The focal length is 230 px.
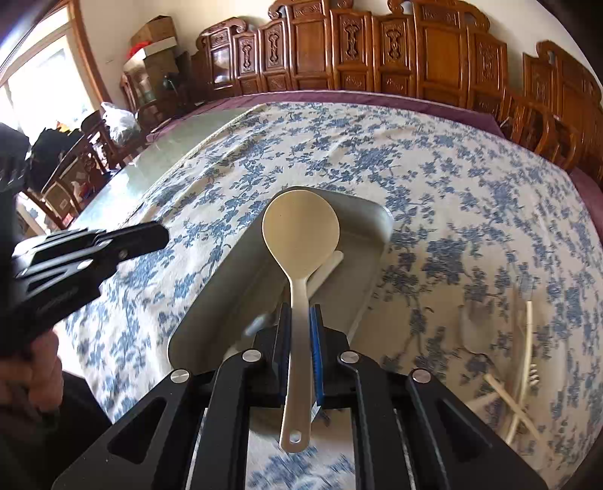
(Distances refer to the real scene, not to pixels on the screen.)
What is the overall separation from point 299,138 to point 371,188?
0.210m

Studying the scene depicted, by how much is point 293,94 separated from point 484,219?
118.9 centimetres

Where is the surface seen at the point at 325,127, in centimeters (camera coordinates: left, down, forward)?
(-5.4, -27.1, 44.2)

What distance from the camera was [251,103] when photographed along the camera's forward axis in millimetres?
1057

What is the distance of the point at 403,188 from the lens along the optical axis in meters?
0.290

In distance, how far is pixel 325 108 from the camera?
52.4cm

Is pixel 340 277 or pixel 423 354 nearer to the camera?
pixel 423 354

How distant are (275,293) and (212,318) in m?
0.067

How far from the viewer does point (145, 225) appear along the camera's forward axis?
131 mm

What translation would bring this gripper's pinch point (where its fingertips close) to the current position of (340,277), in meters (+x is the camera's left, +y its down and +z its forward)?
(-0.038, -0.014, 0.096)

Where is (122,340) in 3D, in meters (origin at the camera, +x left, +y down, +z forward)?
(0.226, 0.110, 0.216)

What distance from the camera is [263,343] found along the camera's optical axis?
0.295ft

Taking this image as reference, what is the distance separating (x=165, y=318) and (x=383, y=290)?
0.236 metres

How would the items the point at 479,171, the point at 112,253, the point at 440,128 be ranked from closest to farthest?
the point at 112,253
the point at 479,171
the point at 440,128

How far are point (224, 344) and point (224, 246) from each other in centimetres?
12.3

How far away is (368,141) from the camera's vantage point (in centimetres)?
38.1

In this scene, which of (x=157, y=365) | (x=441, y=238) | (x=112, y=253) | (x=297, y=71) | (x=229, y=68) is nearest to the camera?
(x=112, y=253)

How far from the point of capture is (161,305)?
0.238m

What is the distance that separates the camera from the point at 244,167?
15.30 inches

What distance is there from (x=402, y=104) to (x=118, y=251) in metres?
1.081

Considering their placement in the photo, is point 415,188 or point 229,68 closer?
point 415,188

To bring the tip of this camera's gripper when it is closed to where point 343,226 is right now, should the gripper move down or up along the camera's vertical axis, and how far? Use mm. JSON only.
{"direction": "up", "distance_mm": 67}

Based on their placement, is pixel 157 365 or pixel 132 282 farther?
pixel 132 282

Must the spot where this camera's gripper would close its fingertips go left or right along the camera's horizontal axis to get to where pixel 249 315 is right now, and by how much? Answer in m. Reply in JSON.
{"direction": "left", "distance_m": 0.050}

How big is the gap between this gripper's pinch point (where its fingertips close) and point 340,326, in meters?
0.080

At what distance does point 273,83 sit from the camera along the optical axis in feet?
3.797

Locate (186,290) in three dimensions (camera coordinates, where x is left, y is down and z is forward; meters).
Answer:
(0.133, 0.043, 0.247)
